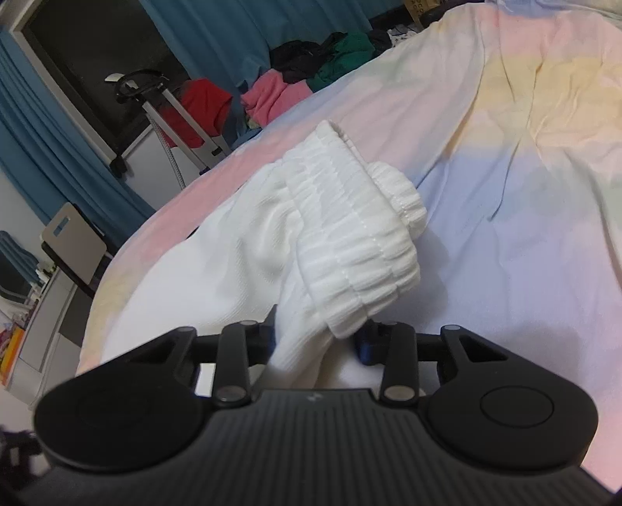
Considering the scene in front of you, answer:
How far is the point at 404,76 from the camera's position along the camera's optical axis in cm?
41.8

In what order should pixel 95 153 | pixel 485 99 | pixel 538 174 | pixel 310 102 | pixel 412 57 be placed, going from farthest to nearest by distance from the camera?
1. pixel 95 153
2. pixel 310 102
3. pixel 412 57
4. pixel 485 99
5. pixel 538 174

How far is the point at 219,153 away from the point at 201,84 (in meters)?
0.350

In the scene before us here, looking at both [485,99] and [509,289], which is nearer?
[509,289]

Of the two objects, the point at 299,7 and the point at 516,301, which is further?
the point at 299,7

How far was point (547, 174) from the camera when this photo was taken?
0.176 meters

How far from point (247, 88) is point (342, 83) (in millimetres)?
991

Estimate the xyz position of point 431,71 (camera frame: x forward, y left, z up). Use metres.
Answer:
(0.384, -0.189, 0.285)

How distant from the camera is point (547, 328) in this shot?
0.403ft

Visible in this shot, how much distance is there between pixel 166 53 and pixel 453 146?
173.6 cm

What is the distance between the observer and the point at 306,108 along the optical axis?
523 millimetres

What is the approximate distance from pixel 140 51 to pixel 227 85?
66.5cm

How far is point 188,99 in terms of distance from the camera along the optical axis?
1.090 metres

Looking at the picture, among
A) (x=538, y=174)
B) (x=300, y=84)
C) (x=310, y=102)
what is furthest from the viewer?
(x=300, y=84)

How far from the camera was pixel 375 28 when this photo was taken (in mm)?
1201

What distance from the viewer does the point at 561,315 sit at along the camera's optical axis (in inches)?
4.74

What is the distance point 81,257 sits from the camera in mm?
1087

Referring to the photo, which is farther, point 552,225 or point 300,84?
point 300,84

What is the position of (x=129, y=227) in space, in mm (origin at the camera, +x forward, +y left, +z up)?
(1630, 1238, 123)

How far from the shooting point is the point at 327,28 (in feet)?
4.029

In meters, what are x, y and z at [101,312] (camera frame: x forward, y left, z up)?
(0.496, 0.473, -0.148)

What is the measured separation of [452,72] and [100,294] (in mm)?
855

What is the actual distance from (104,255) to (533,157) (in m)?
1.729
